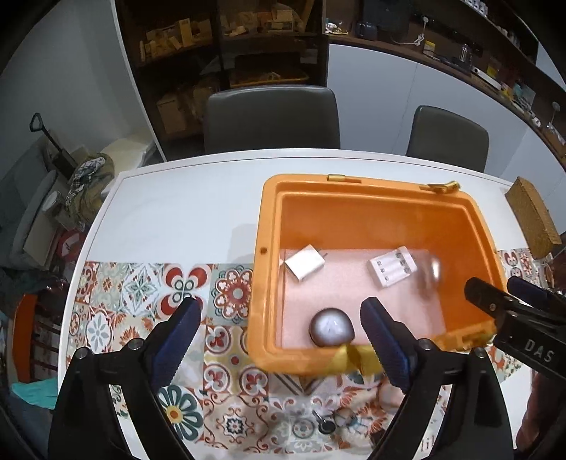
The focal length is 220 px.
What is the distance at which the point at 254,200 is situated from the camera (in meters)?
0.41

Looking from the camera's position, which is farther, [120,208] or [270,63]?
[270,63]

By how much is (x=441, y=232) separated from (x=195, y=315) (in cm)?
34.7

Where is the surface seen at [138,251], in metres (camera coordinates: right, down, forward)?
(-0.279, 0.021, 0.361)

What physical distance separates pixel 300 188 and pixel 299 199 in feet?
0.04

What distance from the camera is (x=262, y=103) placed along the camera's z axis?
19.79 inches

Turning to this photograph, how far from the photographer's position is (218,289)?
1.049 feet

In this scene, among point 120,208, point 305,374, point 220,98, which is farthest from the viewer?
point 220,98

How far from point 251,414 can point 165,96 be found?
51.89 inches

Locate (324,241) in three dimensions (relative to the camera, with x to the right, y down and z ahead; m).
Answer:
(0.065, 0.001, 0.313)

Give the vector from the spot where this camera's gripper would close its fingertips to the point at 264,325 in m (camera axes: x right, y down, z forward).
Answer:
(-0.012, 0.028, 0.024)

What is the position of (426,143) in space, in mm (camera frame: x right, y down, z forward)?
(419, -280, 473)

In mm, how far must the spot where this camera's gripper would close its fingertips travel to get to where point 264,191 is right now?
128

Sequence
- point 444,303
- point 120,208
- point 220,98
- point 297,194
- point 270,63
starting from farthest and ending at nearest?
point 270,63 > point 220,98 > point 120,208 > point 444,303 > point 297,194

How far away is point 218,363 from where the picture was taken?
261 mm

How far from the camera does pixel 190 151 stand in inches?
45.53

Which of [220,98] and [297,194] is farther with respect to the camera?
[220,98]

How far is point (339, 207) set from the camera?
0.25 meters

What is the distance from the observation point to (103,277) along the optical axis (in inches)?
13.02

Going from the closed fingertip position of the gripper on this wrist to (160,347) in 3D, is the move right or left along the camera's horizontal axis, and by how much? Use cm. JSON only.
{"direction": "left", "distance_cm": 4.7}

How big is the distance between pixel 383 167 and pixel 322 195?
1.071ft

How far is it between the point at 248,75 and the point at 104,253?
993 millimetres

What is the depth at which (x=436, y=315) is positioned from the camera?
0.872 ft

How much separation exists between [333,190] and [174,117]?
110.6 centimetres

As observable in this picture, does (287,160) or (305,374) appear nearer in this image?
(305,374)

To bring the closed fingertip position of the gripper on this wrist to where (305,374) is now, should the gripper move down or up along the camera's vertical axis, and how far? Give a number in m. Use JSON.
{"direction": "down", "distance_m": 0.060}

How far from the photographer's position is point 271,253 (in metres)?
0.19
